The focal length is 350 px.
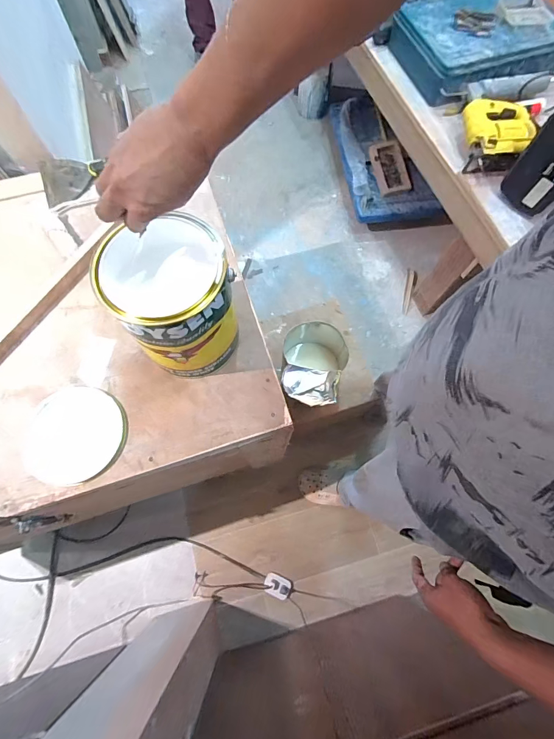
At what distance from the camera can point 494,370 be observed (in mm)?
212

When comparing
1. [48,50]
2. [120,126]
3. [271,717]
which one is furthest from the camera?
[120,126]

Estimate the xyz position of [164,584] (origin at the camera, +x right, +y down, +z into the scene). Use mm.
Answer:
(-361, 688, 1130)

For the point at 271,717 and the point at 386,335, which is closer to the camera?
the point at 271,717

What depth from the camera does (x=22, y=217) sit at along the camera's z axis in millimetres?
702

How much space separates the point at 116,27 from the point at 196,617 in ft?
9.38

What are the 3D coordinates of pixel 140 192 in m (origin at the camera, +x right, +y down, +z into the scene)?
(-0.129, -0.168, 0.336)

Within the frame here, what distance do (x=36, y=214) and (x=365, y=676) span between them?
116.0 cm

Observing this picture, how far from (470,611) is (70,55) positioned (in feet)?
5.37

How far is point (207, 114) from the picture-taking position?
296 mm

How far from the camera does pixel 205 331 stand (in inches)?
18.40

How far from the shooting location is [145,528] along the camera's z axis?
1181 millimetres

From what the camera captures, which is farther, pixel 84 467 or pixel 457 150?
pixel 457 150

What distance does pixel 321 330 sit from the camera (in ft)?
3.01

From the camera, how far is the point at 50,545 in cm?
117.2

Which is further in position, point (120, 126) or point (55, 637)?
point (120, 126)

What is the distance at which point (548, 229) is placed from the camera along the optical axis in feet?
0.76

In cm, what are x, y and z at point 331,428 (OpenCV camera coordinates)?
(20.0, 21.5, 129.5)

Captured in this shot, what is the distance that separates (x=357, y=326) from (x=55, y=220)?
3.636 ft

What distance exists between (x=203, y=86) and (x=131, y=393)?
1.447ft

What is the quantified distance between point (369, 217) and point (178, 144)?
4.426ft

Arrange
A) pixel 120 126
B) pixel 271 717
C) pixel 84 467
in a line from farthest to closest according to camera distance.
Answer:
pixel 120 126 > pixel 271 717 > pixel 84 467

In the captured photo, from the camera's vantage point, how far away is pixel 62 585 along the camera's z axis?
3.662 feet
